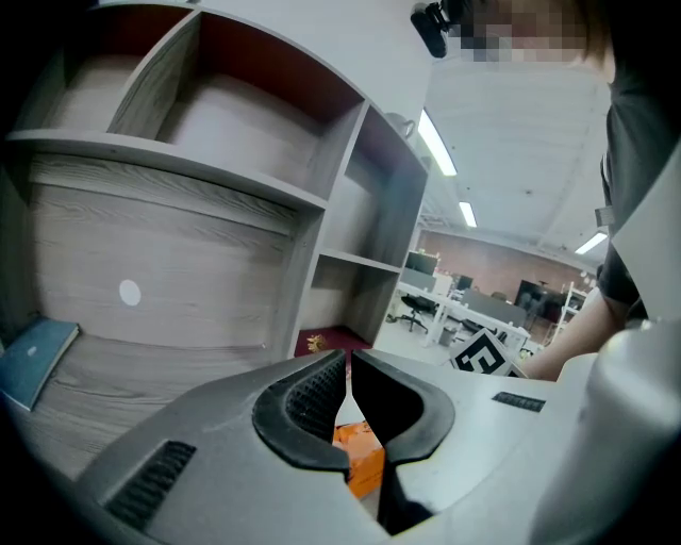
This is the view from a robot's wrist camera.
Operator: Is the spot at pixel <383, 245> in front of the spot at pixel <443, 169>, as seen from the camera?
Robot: Yes
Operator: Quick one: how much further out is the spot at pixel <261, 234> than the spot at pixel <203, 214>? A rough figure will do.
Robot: About 3 in
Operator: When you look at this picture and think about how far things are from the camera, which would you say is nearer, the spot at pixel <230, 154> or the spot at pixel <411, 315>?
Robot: The spot at pixel <230, 154>
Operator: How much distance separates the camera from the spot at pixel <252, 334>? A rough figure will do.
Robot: About 13 in
